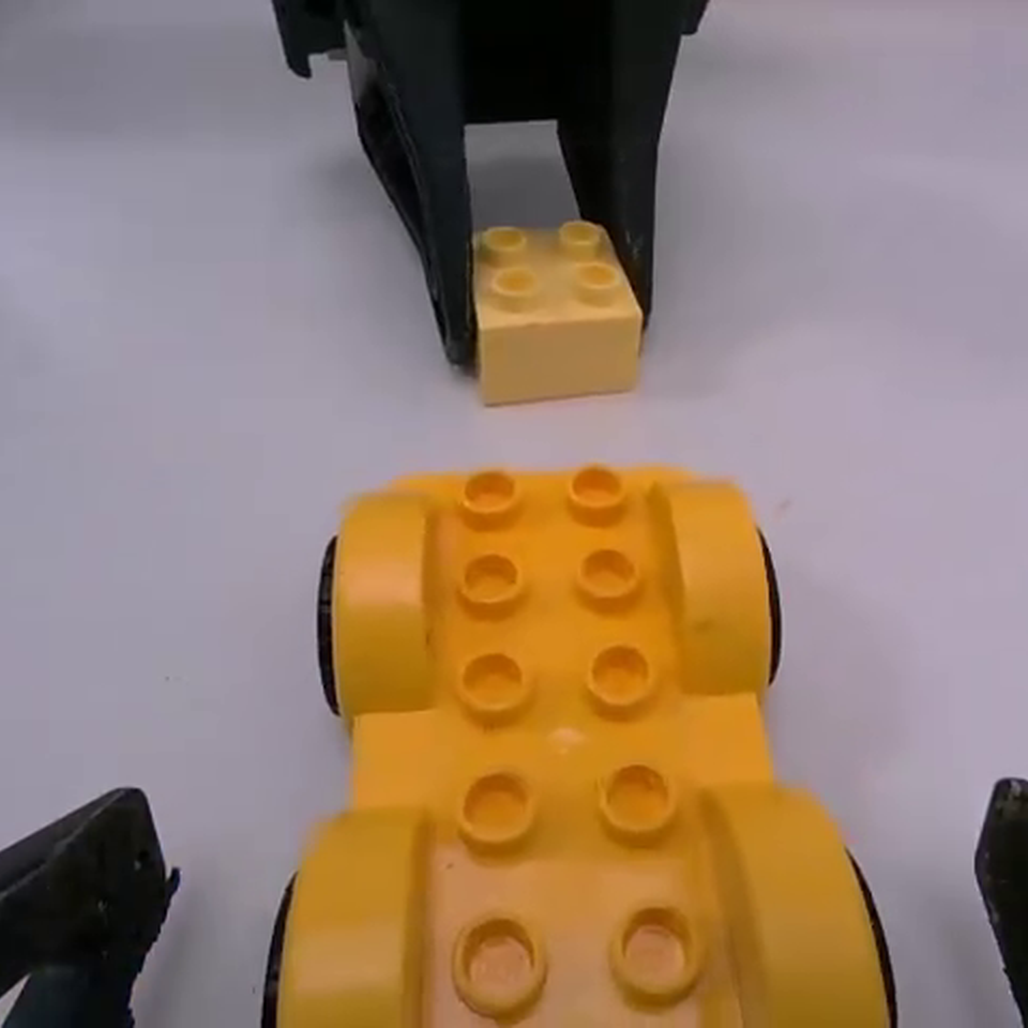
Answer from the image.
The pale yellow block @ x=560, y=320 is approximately 3.1 cm in width.
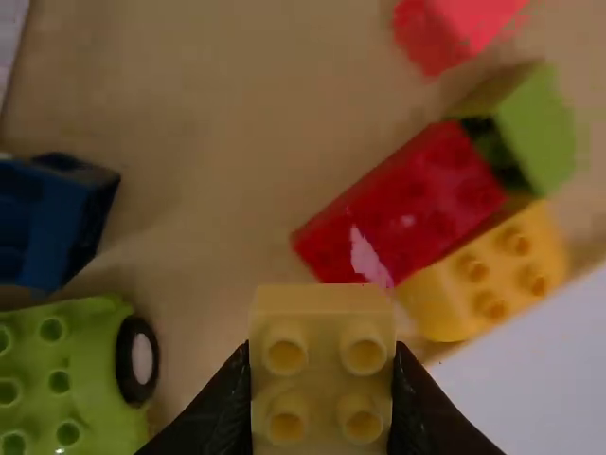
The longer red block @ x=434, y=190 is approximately 3.7 cm in width.
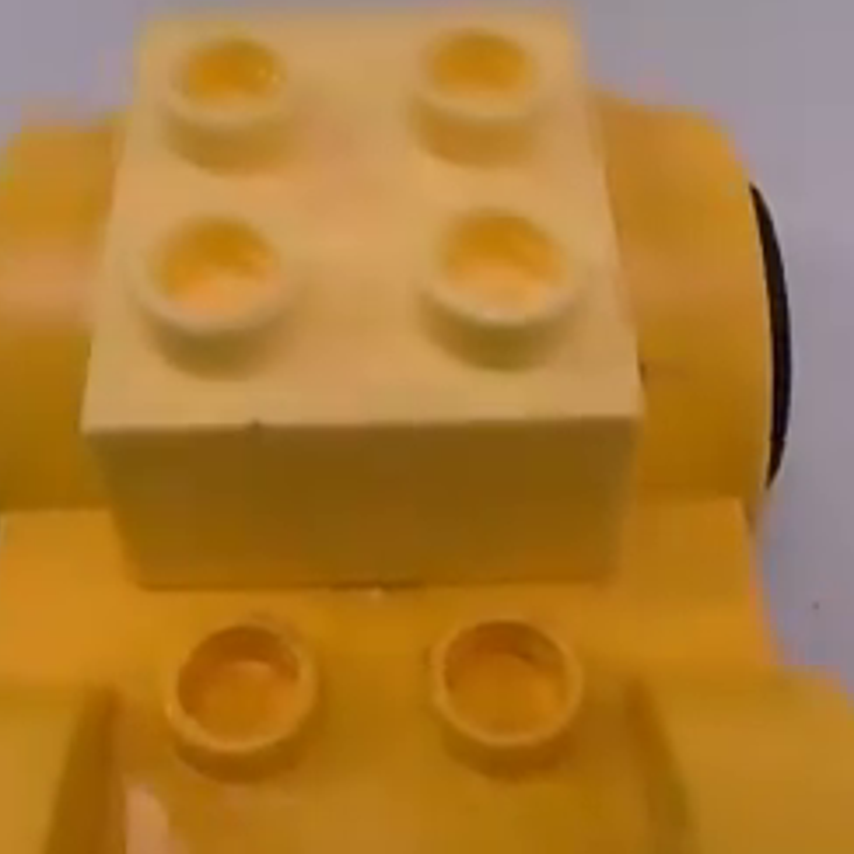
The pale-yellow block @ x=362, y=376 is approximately 3.2 cm in width.
